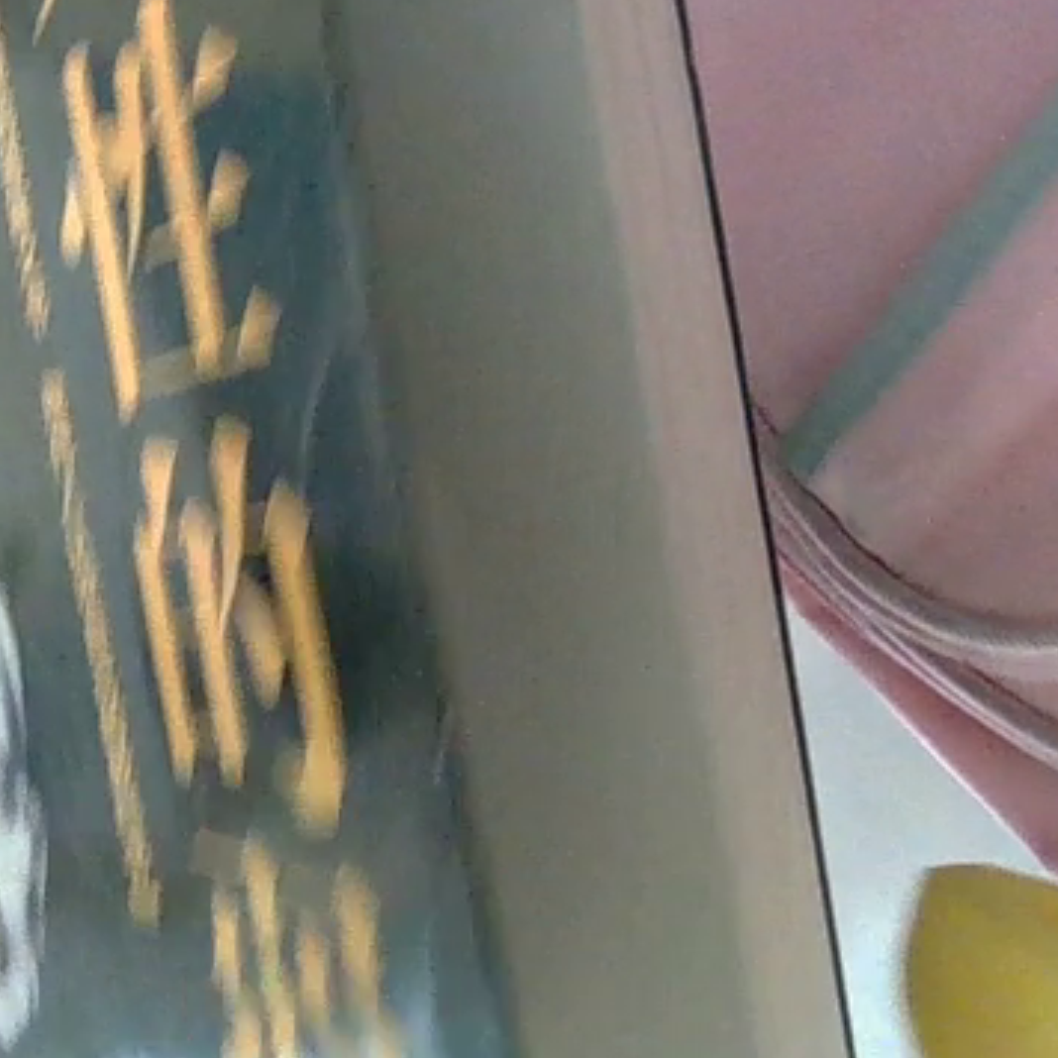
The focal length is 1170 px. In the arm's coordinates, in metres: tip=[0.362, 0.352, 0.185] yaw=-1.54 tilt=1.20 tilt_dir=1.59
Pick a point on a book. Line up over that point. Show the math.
Book: at (25, 96)
Spot straight below the gripper: (388, 916)
Error right in the picture ≈ -0.046 m
Error up in the picture ≈ 0.057 m
Picture right, in the arm's axes = (cos(yaw), sin(yaw)) = (cos(-1.54), sin(-1.54)) = (0.031, -1.000)
Picture up, in the arm's axes = (-sin(yaw), cos(yaw)) = (1.000, 0.031)
Move = error right * picture right + error up * picture up = -0.046 * (0.031, -1.000) + 0.057 * (1.000, 0.031) = (0.056, 0.048) m
New position = tip + move = (0.362, 0.352) + (0.056, 0.048) = (0.418, 0.400) m
Length of the move = sqrt(0.056^2 + 0.048^2) = 0.074 m
Lined up to begin with (within 0.02 m)? 0.074 >= 0.02, so no
